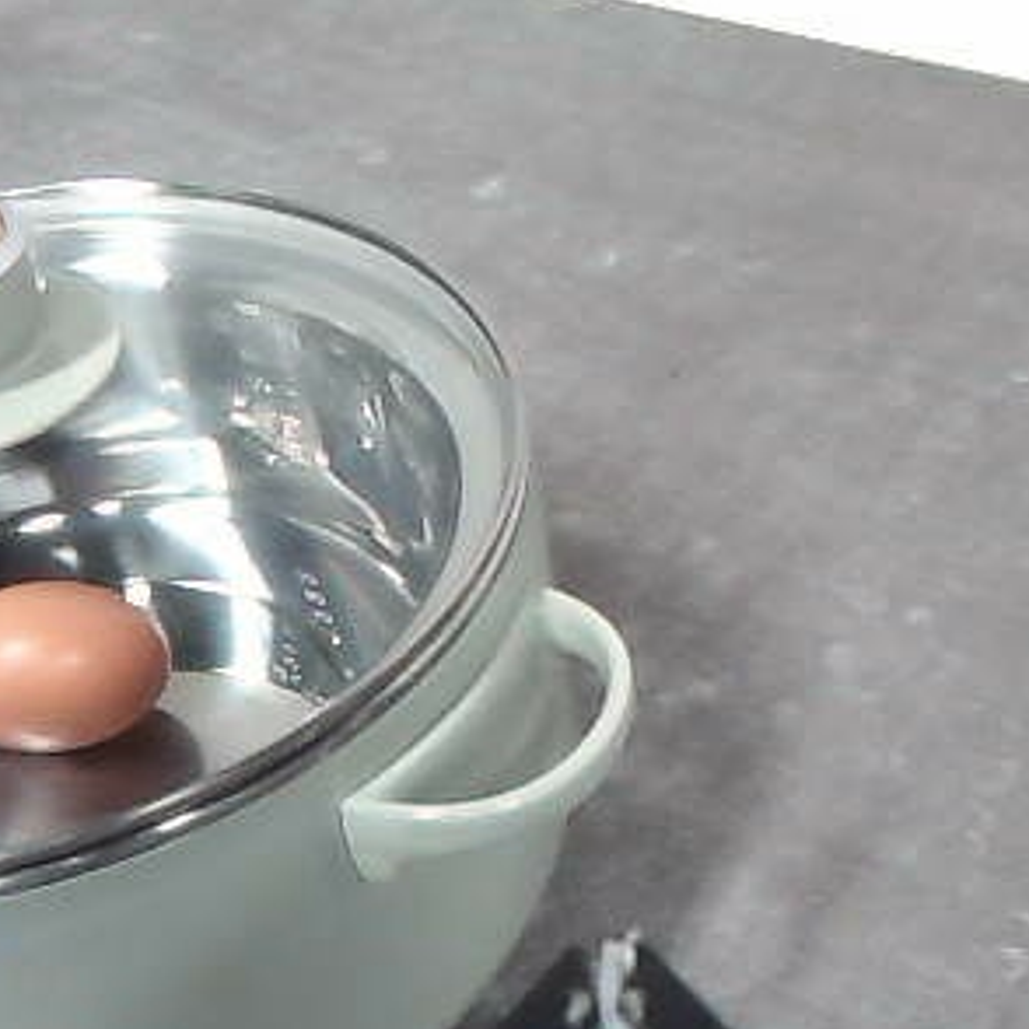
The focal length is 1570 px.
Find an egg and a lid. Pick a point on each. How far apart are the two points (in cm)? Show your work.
Egg: at (47, 666), depth ≈ 39.0 cm
Lid: at (281, 456), depth ≈ 42.9 cm
Offset in the image plane ≈ 7.6 cm
Depth offset = 42.9 - 39.0 = 3.9 cm
Straight-line distance = sqrt(offset in the image plane^2 + depth offset^2) = sqrt(7.6^2 + 3.9^2) = 8.5 cm
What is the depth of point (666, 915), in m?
0.428
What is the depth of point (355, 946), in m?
0.327
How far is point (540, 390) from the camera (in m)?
0.597
